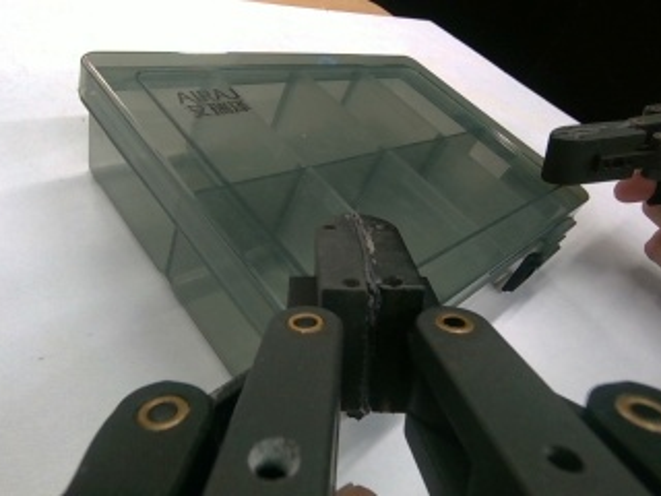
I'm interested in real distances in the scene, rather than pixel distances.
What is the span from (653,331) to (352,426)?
0.682ft

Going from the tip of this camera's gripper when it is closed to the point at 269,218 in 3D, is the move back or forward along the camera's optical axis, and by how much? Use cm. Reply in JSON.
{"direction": "forward", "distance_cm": 5.0}

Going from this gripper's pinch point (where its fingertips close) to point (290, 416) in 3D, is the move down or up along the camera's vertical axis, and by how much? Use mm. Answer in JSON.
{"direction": "down", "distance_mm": 18}

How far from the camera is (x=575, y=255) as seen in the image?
286 millimetres

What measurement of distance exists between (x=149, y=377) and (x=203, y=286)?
3.1cm

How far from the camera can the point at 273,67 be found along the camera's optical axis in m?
0.21

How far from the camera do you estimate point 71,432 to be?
0.11 m

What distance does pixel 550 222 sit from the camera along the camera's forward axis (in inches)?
8.09

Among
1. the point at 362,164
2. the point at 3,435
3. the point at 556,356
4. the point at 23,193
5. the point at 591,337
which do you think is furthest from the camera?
the point at 591,337

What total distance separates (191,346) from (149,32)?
22.6 centimetres

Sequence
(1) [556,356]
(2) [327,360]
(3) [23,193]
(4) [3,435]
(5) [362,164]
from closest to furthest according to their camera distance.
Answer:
(2) [327,360] → (4) [3,435] → (3) [23,193] → (5) [362,164] → (1) [556,356]

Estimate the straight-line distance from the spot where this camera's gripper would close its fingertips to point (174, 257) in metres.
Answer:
0.06

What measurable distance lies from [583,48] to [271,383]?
1047 millimetres

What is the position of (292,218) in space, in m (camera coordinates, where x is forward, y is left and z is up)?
(0.165, 0.014, 0.011)

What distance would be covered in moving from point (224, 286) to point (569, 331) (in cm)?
18.5

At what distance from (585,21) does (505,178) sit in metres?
0.84

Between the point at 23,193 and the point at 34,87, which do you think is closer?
the point at 23,193

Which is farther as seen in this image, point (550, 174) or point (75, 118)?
point (550, 174)

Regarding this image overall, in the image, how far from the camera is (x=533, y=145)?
1.305ft

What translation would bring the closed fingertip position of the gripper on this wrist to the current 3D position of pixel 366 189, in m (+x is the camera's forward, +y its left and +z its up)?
(0.086, -0.012, 0.028)

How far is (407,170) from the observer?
0.617 feet

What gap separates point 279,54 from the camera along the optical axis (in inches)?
8.29

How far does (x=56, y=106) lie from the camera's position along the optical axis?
193 mm

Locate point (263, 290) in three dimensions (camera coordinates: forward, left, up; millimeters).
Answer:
(114, 17, -11)

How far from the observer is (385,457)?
14.1 centimetres

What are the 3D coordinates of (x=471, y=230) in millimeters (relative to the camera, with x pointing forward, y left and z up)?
(179, -55, 7)

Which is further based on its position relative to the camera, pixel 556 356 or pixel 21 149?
pixel 556 356
